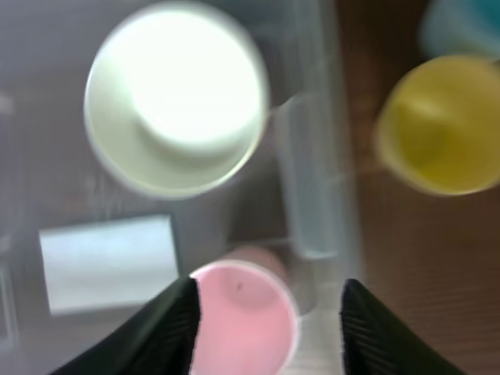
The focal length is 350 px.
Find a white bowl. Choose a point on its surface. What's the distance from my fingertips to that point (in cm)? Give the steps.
Where the fingertips would meet: at (265, 307), depth ≈ 9.5 cm
White bowl: at (176, 95), depth ≈ 27.9 cm
Ahead = object depth - fingertip depth = 27.9 - 9.5 = 18.4 cm
Right of the fingertips ≈ -7.1 cm
Down from the fingertips ≈ -10.1 cm
Distance = √(ahead² + right² + down²) = √(18.4² + (-7.1)² + (-10.1)²) = 22.2 cm
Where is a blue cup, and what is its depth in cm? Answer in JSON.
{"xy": [490, 22], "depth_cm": 19.8}
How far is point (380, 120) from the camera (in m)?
0.281
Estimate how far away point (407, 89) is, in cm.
20.5
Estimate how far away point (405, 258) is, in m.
0.283
